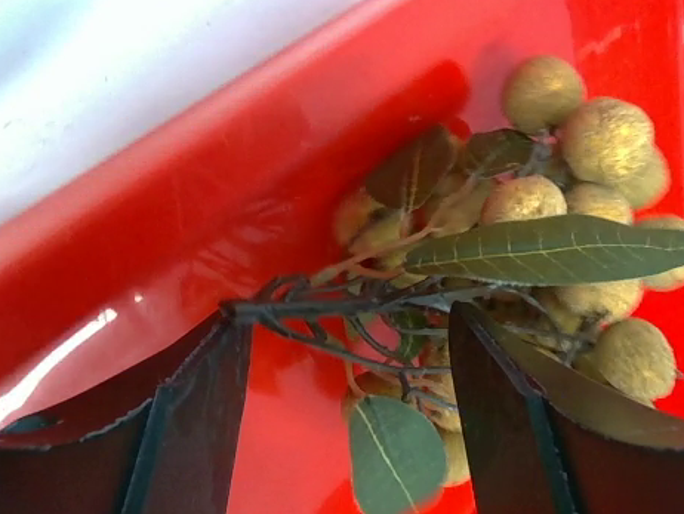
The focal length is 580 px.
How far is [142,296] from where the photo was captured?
0.537ft

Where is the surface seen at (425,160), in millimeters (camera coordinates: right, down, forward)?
(27, -31, 187)

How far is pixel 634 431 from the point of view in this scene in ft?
0.220

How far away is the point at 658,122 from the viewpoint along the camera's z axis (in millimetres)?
325

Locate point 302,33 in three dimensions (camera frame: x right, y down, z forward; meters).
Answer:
(-0.012, -0.068, 0.175)

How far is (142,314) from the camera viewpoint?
6.51 inches

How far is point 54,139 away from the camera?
14.1 cm

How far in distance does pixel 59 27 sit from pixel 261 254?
0.274 ft

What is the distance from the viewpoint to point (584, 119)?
17.4 cm

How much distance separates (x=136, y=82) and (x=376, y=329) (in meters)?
0.101

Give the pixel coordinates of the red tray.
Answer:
[171, 203]

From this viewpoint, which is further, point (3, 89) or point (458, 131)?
point (458, 131)

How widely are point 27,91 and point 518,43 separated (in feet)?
0.598

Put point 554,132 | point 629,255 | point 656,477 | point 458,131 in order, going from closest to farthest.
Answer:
point 656,477, point 629,255, point 554,132, point 458,131

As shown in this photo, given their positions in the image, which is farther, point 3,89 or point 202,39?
point 202,39

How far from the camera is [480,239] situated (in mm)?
138

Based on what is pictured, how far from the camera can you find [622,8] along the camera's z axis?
0.894ft

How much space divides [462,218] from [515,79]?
52 mm
